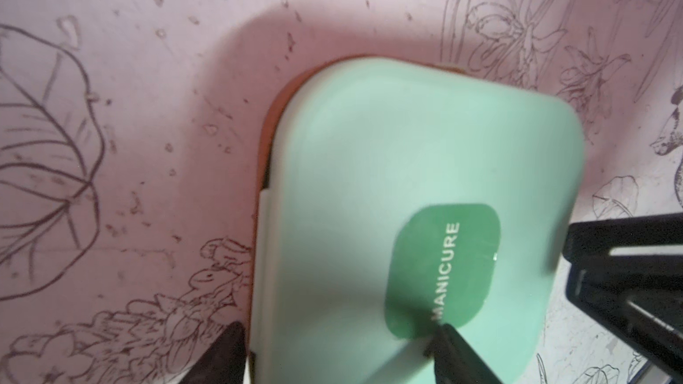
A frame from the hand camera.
Aligning the claw with the dark green MANICURE label at pixel (441, 266) in the gripper frame takes 29 millimetres right and 27 millimetres up.
